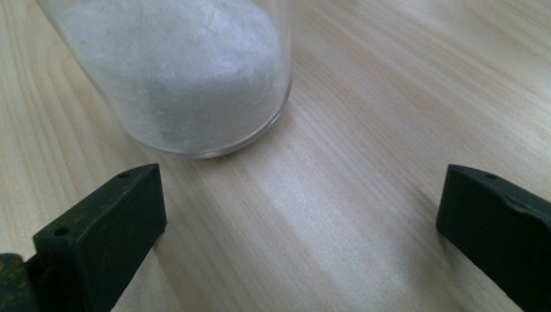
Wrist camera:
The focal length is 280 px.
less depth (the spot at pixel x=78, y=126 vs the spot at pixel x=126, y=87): The spot at pixel x=126, y=87.
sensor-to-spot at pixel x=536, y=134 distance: 16.2 centimeters.
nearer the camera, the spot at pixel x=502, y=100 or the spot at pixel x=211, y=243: The spot at pixel x=211, y=243.
